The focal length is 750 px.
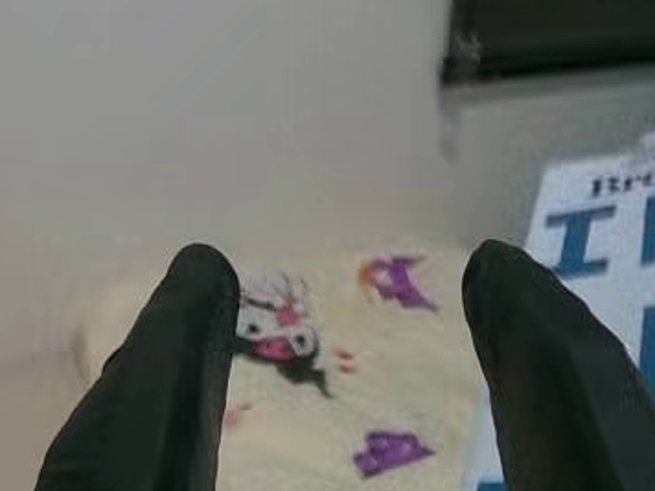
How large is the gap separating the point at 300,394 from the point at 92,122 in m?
0.417

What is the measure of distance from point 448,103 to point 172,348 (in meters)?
1.080

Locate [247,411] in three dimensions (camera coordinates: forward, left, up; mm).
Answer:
(842, 90, -182)

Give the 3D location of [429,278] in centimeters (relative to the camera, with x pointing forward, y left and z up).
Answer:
(110.3, -14.4, -4.7)

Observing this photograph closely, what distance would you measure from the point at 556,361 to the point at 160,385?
4.0 centimetres

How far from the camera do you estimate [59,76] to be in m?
0.882

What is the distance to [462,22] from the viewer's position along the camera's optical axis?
3.520 ft

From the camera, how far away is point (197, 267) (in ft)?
0.314

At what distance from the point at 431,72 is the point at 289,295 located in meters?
0.377

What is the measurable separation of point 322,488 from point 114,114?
508mm

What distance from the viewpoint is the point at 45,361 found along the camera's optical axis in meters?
1.002

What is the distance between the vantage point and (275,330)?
99.8cm

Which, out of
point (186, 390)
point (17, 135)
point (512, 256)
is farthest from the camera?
point (17, 135)

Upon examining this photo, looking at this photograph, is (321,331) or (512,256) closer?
(512,256)

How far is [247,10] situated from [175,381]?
0.928 m

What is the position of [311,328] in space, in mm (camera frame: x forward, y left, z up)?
(1015, 23, -109)

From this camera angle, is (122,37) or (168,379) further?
(122,37)

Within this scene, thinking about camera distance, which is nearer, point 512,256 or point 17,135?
point 512,256

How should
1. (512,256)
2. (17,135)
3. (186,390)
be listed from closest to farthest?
(186,390) < (512,256) < (17,135)

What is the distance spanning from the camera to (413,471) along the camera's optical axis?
0.696 metres

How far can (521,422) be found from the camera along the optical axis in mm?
84

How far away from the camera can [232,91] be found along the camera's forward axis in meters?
0.973

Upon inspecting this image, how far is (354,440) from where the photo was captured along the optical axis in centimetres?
80.5
